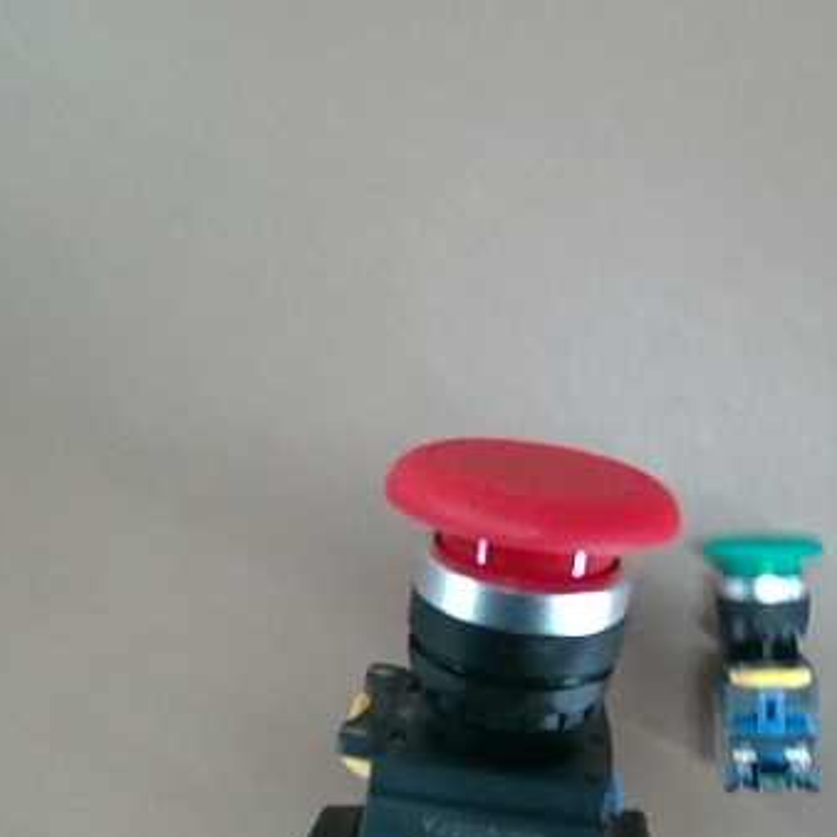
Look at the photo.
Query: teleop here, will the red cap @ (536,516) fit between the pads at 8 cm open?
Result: Yes
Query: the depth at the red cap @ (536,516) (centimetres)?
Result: 11.9 cm
